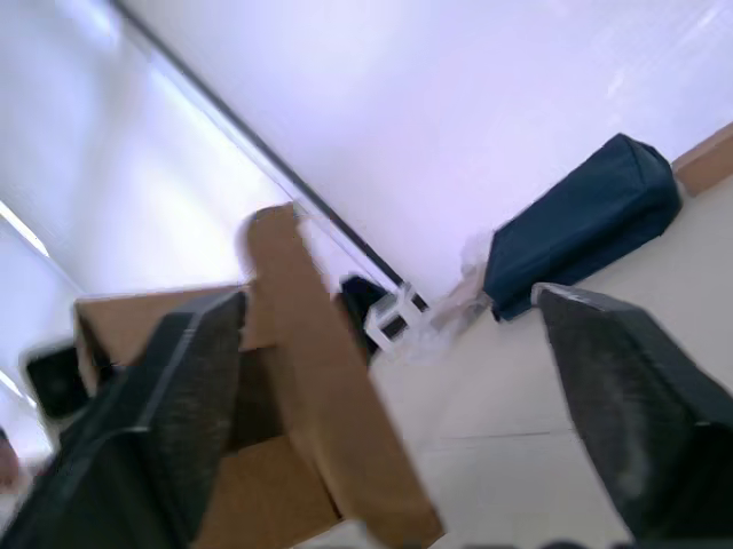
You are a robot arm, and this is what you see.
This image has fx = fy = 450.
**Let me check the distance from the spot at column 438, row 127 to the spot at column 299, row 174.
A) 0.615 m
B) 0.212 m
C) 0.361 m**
C

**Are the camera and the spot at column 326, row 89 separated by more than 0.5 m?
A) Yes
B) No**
A

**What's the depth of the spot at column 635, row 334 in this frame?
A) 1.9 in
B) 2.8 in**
B

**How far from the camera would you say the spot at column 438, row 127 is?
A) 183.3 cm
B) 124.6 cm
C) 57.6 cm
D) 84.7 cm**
D

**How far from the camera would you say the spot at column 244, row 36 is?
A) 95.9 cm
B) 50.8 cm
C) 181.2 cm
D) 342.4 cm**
A

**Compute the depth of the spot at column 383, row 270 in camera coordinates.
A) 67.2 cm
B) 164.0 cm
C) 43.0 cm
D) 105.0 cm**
D

